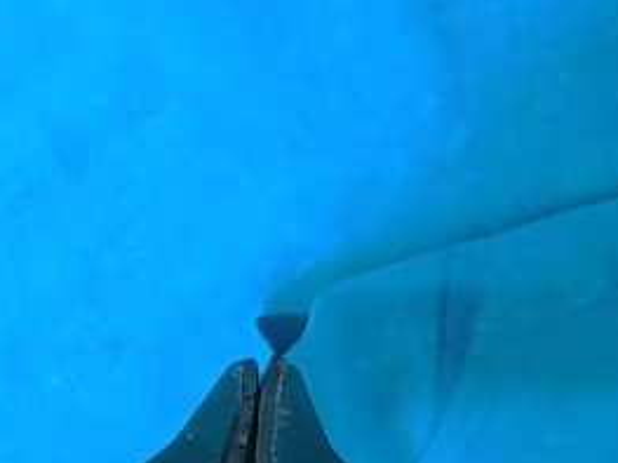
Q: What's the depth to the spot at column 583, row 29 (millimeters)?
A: Around 190mm.
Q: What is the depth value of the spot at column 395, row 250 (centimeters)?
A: Around 19.6cm.
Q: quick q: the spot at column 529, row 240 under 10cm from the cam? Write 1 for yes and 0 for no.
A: 0
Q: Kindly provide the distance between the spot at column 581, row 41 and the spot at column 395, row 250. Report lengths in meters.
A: Around 0.057m.
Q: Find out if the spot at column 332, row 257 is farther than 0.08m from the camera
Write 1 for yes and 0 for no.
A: 1
